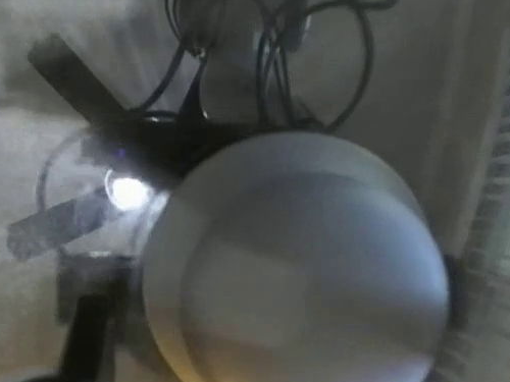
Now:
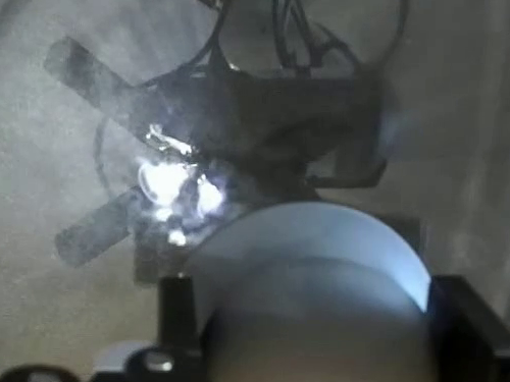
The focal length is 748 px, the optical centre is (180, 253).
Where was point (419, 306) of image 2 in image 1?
moved
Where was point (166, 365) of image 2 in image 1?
on the gripper
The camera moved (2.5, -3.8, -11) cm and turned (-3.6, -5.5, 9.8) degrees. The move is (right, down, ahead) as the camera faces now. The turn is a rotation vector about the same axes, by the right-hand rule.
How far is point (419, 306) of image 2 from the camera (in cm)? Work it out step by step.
Match in image 1: it moved, so can't triangulate
Estimated depth ≈ 16.1 cm
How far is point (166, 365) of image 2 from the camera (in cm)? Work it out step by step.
Match in image 1: it moves with the camera, so can't triangulate
Estimated depth ≈ 12.4 cm
